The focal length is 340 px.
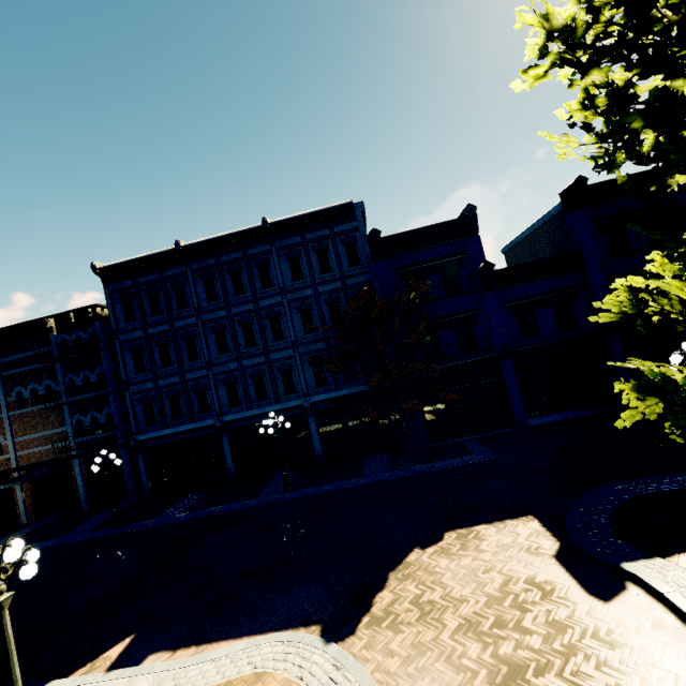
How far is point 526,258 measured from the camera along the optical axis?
909 inches

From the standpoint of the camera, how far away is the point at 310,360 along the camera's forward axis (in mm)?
18719

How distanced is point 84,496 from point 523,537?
23.6m

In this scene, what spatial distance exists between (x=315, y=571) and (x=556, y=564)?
5923 mm

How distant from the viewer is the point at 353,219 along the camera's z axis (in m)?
18.7

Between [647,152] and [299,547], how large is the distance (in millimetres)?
12544

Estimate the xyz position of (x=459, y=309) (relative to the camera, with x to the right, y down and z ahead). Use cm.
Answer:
(604, -175, 1781)

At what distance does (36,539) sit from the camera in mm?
17172

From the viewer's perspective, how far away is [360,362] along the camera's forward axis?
1841 cm

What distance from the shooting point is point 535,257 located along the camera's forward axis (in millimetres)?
21984

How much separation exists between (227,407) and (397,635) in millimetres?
14631

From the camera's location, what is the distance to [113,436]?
811 inches

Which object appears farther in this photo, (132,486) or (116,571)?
(132,486)

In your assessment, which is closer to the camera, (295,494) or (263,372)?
(295,494)

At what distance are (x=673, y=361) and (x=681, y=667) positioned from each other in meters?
7.36

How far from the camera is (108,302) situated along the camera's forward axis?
64.6 feet

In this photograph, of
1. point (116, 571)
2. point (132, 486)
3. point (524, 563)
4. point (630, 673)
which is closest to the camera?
point (630, 673)

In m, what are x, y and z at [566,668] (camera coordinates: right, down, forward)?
(3.49, 5.09, 5.36)

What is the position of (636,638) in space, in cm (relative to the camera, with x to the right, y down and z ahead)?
(477, 481, 559)

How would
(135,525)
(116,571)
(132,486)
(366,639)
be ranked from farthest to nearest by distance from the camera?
1. (132,486)
2. (135,525)
3. (116,571)
4. (366,639)

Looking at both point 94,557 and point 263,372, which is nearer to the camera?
point 94,557

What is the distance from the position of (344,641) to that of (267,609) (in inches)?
95.2

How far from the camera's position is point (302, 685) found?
19.9 feet
